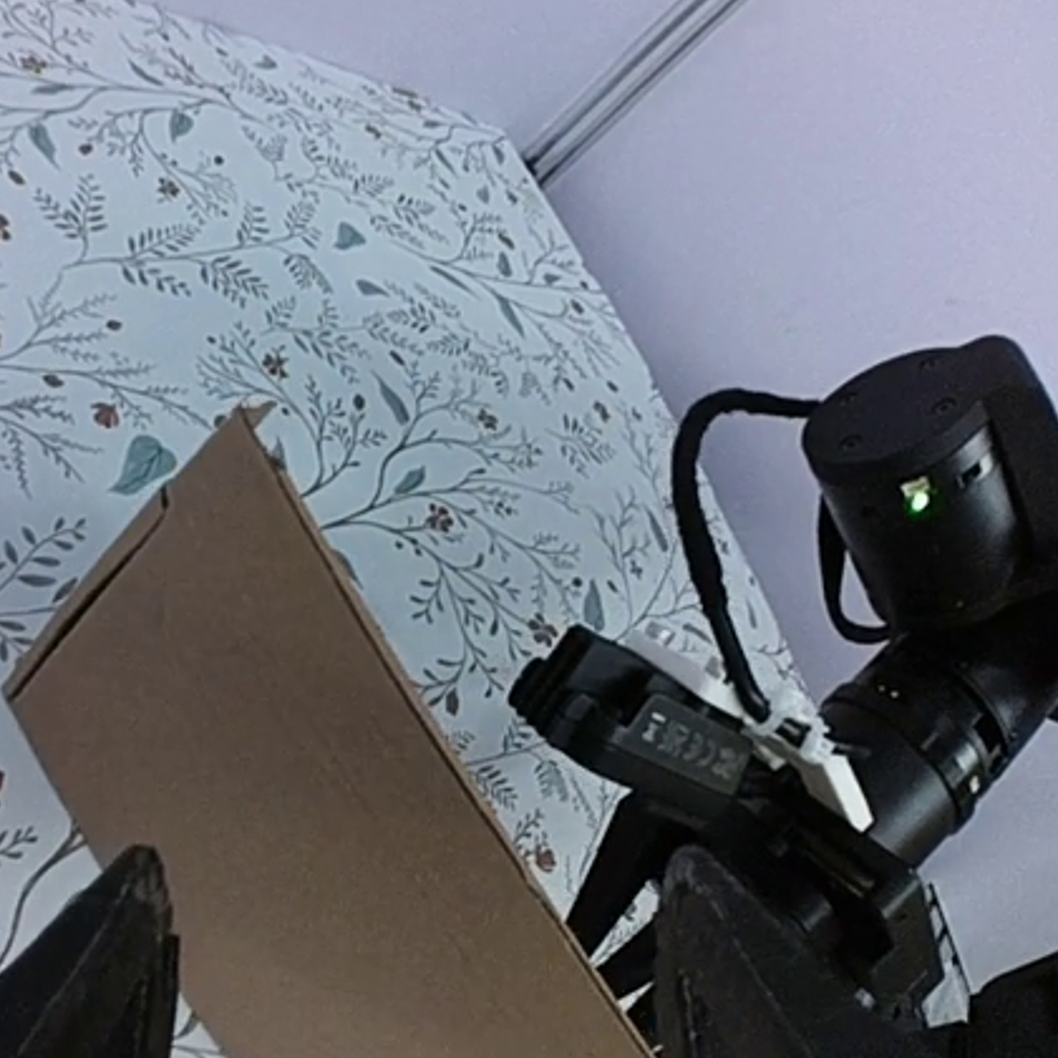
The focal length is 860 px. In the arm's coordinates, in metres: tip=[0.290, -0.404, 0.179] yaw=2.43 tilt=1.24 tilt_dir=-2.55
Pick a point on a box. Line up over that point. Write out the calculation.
Box: pixel (215, 706)
Spot straight below the gripper: (29, 962)
Offset right in the picture ≈ 0.012 m
Offset up in the picture ≈ 0.060 m
Picture right, in the arm's axes = (cos(yaw), sin(yaw)) = (cos(2.43), sin(2.43)) = (-0.757, 0.653)
Picture up, in the arm's axes = (-sin(yaw), cos(yaw)) = (-0.653, -0.757)
Move = offset right * picture right + offset up * picture up = 0.012 * (-0.757, 0.653) + 0.060 * (-0.653, -0.757) = (-0.048, -0.038) m
Target = tip + move = (0.290, -0.404) + (-0.048, -0.038) = (0.242, -0.442) m
Distance to move = sqrt((-0.048)^2 + (-0.038)^2) = 0.061 m
Lined up before the move (within 0.02 m)? 0.061 >= 0.02, so no
